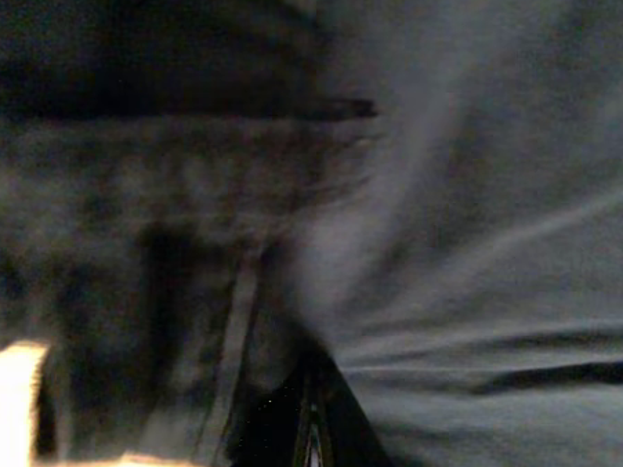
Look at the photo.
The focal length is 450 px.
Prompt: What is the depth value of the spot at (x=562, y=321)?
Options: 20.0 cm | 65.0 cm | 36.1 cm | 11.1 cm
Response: 11.1 cm

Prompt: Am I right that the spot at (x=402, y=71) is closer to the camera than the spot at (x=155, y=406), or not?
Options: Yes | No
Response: Yes

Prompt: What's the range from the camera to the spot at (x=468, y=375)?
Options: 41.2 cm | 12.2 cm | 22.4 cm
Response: 12.2 cm

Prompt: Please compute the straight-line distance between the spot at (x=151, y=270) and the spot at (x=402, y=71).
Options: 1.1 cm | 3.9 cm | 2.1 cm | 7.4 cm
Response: 7.4 cm

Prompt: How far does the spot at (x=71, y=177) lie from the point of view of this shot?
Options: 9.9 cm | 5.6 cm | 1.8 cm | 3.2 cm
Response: 9.9 cm

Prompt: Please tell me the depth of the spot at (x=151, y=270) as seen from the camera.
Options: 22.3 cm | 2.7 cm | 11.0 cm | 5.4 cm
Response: 11.0 cm

